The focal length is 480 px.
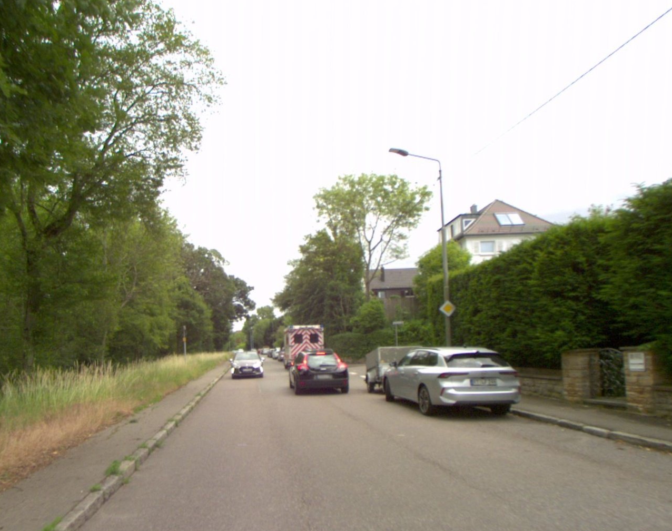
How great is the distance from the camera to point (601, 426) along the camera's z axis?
919cm

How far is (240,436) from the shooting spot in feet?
28.8

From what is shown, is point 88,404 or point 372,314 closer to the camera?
point 88,404

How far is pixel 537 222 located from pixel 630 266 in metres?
34.5

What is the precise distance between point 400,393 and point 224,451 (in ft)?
18.4

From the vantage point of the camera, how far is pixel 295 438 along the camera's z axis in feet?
28.2

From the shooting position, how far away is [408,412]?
38.4ft

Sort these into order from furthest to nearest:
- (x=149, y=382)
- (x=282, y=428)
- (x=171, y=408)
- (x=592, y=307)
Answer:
(x=149, y=382), (x=171, y=408), (x=592, y=307), (x=282, y=428)

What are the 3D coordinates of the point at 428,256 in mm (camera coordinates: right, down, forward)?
(6471, -432, 38282)

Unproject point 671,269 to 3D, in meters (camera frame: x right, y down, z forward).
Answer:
(5.35, 0.20, 9.17)

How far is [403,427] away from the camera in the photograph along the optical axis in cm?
961

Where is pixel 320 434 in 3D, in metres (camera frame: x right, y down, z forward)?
(-0.30, 3.23, 8.93)

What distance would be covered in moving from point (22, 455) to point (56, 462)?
70 cm

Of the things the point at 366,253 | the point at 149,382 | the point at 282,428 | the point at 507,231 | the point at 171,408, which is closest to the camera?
the point at 282,428

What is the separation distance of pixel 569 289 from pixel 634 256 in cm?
179

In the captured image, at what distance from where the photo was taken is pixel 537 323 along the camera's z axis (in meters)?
12.2

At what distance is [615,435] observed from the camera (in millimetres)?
8291

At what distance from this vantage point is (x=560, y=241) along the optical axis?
11.8 meters

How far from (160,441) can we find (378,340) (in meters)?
28.9

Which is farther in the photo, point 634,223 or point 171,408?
point 171,408

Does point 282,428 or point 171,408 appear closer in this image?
point 282,428

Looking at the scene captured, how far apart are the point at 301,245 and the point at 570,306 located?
3589 centimetres

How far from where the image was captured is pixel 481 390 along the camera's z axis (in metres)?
9.68
